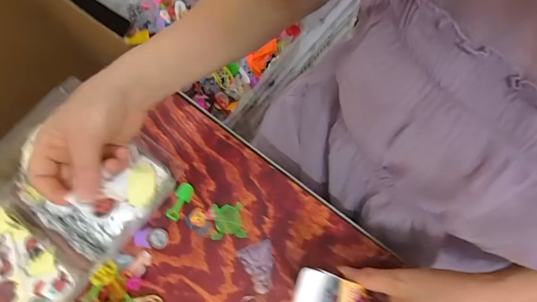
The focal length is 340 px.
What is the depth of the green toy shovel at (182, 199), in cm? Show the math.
Opposite edges: (189, 183), (170, 219)
Real span ≈ 5.3 cm
Apparent span = √((189 - 170)² + (219 - 183)²) = 41 px
Distance from the camera = focal length × real span / apparent span = 340 × 5.3 / 41 = 44.0 cm
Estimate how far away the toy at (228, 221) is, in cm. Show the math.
Opposite edges: (210, 235), (247, 235)
Real span ≈ 4.6 cm
Apparent span = 247 - 210 = 37 px
Distance from the camera = focal length × real span / apparent span = 340 × 4.6 / 37 = 42.3 cm
